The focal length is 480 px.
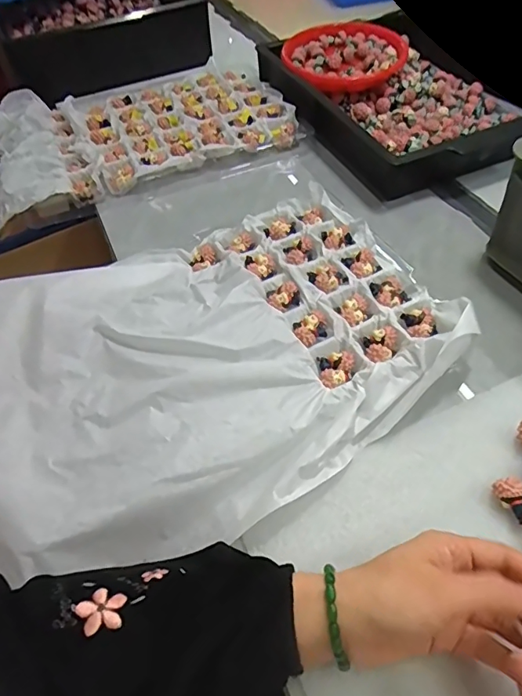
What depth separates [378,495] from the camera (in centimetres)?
36.1

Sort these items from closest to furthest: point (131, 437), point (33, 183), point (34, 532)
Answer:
point (34, 532)
point (131, 437)
point (33, 183)

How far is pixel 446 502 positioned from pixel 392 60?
65.1cm

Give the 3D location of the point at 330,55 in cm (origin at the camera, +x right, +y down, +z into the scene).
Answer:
(10.7, -45.1, 74.7)

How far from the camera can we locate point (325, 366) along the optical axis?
1.373 feet

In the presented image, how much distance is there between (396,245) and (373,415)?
237 mm

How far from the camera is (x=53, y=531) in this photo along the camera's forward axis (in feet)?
1.093

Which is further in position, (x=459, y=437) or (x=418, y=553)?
(x=459, y=437)

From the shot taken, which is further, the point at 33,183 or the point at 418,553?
the point at 33,183

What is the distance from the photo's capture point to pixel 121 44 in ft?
2.677

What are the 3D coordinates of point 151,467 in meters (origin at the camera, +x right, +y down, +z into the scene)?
(-0.081, 0.089, 0.360)

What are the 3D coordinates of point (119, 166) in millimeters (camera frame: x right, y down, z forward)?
(-189, -242, 646)

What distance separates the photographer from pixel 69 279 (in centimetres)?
46.8

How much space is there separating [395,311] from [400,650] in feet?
0.894

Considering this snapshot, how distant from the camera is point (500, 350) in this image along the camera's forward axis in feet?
1.477

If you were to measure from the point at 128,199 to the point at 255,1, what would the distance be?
823 mm

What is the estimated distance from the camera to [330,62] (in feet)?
2.411

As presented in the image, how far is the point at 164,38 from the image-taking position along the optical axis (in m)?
0.831

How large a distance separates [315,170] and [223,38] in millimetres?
517

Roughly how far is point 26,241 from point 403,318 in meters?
0.504

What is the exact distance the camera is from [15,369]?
1.349 feet

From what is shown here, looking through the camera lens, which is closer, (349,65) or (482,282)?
(482,282)

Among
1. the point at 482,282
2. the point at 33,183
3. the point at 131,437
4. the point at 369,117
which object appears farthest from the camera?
the point at 369,117
